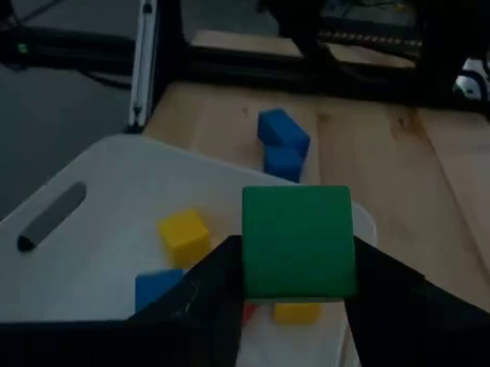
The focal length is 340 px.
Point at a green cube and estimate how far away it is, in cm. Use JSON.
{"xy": [296, 217], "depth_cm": 8.5}
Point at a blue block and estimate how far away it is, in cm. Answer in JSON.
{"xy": [280, 131], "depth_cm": 35.2}
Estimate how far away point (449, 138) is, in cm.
42.1
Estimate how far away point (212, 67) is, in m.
0.475
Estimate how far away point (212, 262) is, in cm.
8.4
